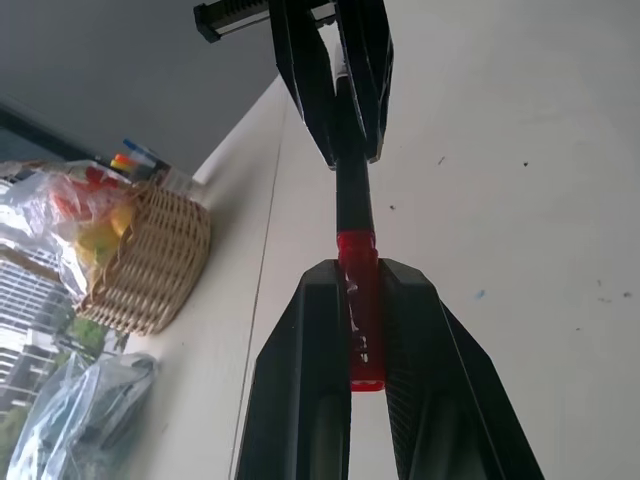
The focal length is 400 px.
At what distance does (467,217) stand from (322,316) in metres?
0.15

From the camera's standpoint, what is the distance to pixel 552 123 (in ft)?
0.62

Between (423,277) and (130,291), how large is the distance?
43.7 centimetres

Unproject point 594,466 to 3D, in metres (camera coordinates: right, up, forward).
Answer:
(0.082, -0.067, 0.116)

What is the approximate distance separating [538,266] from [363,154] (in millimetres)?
94

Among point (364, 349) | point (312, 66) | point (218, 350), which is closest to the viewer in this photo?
point (364, 349)

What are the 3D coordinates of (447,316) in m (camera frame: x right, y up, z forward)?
(0.023, -0.014, 0.072)

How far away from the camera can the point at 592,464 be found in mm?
117

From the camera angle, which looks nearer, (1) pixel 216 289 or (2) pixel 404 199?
(2) pixel 404 199

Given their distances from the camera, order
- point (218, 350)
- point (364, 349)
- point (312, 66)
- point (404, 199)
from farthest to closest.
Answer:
point (218, 350), point (404, 199), point (312, 66), point (364, 349)

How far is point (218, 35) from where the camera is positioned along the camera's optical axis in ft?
0.56

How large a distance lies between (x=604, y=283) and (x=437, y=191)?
0.10m

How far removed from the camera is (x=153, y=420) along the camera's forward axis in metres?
0.39

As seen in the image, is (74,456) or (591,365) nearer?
(591,365)

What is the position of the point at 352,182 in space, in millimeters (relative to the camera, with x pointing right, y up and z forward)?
(9, 17, 114)

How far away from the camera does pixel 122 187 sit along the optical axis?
0.45 meters

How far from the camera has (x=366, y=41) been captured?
0.12m

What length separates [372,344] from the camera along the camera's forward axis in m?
0.09

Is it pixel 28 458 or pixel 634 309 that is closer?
pixel 634 309

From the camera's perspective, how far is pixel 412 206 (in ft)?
0.78

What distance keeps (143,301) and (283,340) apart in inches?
17.35

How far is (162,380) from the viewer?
0.42 m

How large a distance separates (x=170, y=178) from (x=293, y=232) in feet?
1.16
